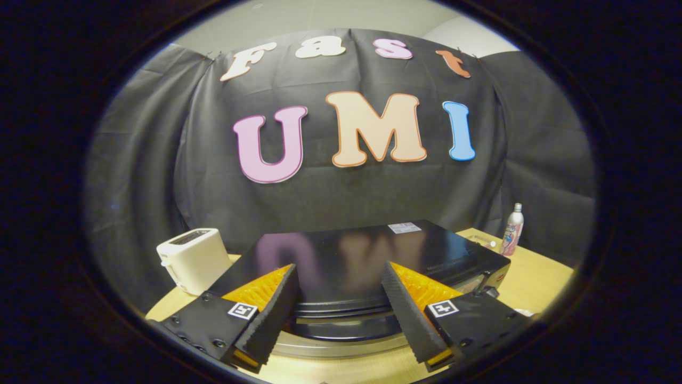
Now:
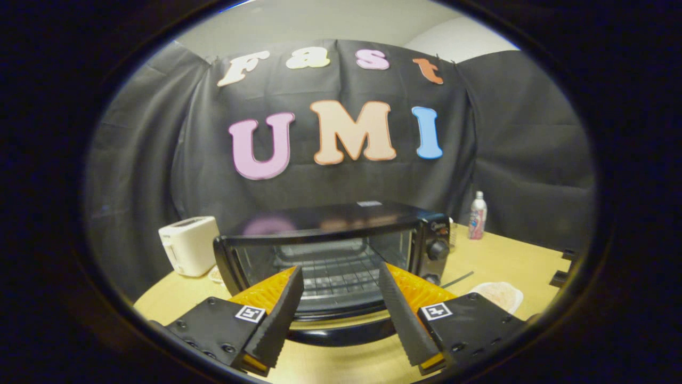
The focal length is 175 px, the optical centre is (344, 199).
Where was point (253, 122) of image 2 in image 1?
[260, 118]
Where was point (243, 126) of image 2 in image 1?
[249, 123]
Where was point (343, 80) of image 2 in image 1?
[362, 69]
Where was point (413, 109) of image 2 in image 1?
[444, 103]
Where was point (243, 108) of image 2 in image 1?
[249, 103]
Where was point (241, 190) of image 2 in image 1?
[249, 195]
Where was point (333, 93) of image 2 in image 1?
[352, 83]
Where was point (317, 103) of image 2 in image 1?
[334, 95]
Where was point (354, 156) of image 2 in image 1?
[378, 156]
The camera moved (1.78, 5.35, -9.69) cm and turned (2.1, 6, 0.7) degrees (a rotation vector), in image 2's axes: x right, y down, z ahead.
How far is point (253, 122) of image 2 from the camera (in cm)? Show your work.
In image 1: (260, 118)
Lens distortion: too large to triangulate
Depth by eye ~ 59.6 cm
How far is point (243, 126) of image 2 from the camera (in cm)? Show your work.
In image 1: (249, 123)
Lens distortion: too large to triangulate
Depth by eye ~ 58.9 cm
